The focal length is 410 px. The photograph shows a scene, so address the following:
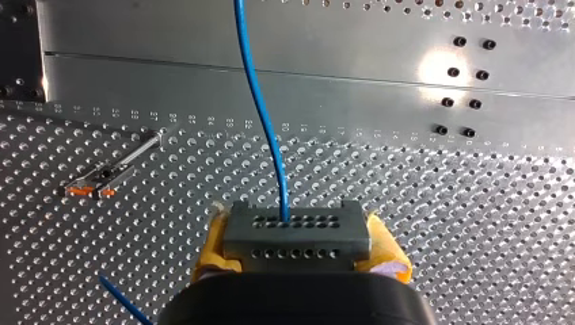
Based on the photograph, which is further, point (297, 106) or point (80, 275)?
point (80, 275)

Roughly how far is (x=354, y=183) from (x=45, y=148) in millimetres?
341

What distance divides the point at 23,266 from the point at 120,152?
0.633 ft

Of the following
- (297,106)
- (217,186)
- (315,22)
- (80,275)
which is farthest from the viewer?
(80,275)

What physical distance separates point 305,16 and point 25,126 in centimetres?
31.7

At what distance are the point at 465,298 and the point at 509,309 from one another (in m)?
0.06

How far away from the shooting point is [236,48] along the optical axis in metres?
0.41

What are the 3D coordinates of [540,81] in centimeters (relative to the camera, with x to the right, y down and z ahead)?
(26.0, -9.6, 42.5)

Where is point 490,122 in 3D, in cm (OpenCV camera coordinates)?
(21.5, -5.5, 43.8)

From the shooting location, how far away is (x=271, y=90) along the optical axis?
426 millimetres

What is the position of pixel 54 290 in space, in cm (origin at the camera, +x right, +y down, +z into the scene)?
(-28.7, 14.3, 50.2)

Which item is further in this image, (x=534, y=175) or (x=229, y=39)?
(x=534, y=175)

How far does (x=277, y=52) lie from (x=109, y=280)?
0.34m

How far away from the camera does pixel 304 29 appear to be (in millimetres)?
407

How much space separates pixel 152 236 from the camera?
1.568 ft

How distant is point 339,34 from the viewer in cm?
40.9

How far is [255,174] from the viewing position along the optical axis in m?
0.46

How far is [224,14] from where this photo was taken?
40.3cm

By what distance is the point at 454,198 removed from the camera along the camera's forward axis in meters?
0.47

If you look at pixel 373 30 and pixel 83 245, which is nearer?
pixel 373 30

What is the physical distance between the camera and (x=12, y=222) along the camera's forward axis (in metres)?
0.47

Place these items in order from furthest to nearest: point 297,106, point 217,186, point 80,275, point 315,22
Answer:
point 80,275 > point 217,186 > point 297,106 > point 315,22

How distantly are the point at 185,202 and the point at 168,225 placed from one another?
0.114 feet
